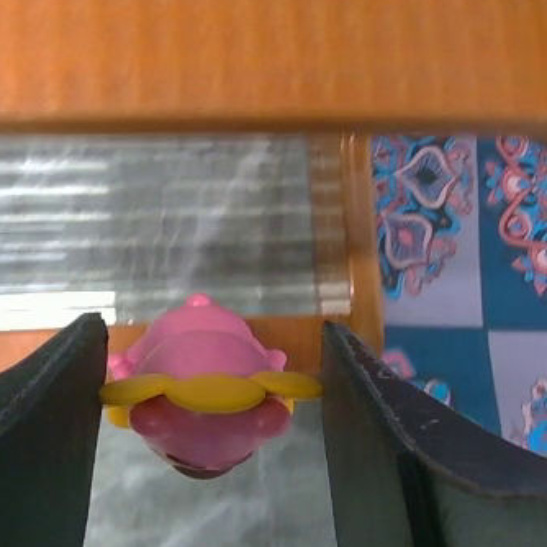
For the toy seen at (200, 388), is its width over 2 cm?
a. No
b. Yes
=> b. Yes
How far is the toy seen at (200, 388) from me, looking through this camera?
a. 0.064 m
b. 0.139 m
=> b. 0.139 m
